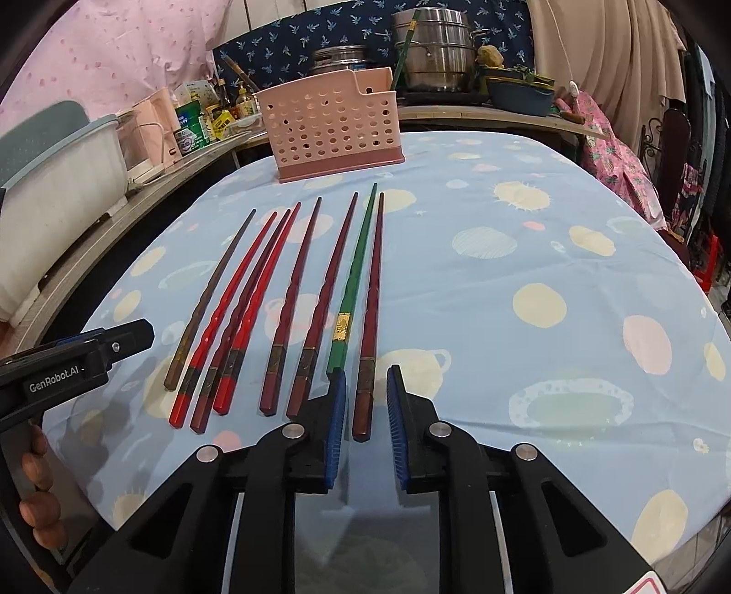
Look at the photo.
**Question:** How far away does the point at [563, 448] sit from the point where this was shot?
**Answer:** 0.087m, roughly.

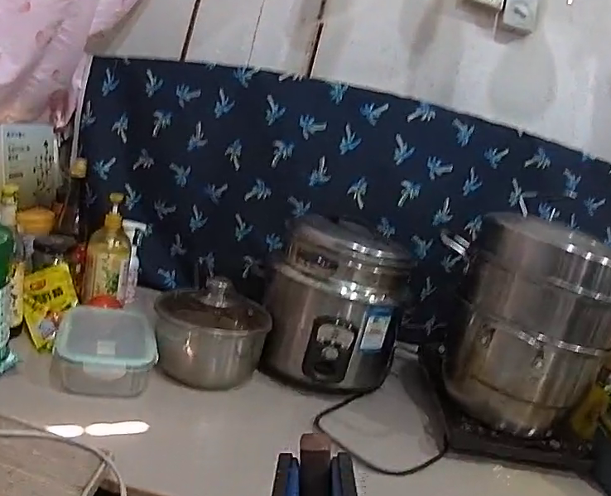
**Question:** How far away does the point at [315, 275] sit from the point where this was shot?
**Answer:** 0.782m, roughly.

